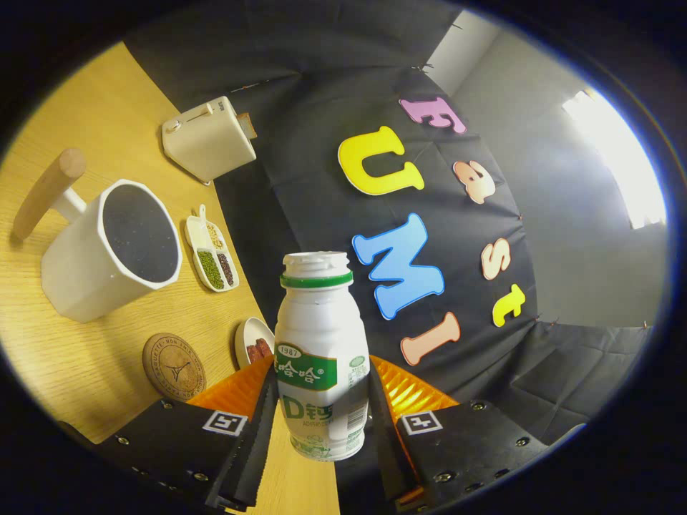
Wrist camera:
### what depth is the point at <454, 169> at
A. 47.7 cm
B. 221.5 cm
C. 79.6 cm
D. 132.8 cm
C.

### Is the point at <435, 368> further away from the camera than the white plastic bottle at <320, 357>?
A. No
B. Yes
B.

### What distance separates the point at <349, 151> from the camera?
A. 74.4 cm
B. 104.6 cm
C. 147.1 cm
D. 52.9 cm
A.

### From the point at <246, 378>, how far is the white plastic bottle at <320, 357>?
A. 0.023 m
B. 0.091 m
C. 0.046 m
C.

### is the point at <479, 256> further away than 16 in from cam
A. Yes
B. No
A.

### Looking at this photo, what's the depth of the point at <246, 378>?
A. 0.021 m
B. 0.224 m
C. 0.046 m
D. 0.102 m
D.

